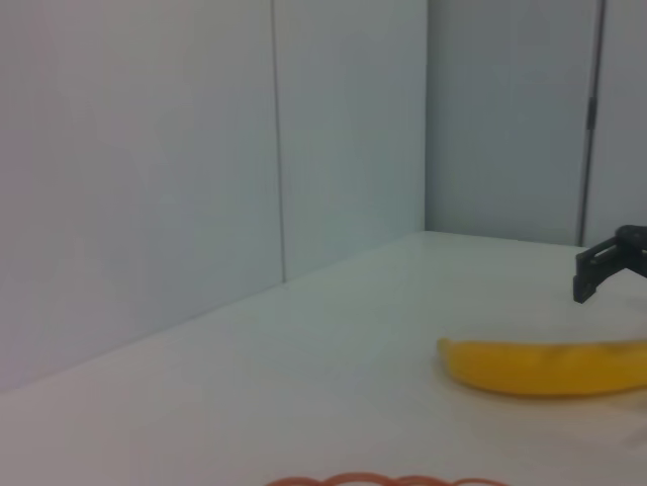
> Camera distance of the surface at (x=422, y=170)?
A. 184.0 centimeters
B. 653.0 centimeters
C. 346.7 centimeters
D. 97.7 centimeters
D
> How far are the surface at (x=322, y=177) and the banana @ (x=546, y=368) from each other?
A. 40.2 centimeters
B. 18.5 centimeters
A
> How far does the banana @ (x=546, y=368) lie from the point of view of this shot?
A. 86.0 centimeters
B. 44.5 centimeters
B
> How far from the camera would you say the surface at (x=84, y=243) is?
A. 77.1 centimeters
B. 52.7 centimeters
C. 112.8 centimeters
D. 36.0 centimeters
B
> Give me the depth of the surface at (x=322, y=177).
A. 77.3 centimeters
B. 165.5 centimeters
A
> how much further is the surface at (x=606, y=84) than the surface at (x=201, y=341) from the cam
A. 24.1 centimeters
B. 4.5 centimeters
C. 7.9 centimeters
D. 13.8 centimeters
A
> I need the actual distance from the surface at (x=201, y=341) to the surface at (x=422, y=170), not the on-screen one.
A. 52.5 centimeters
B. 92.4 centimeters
A
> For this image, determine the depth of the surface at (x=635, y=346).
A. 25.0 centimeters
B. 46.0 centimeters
B
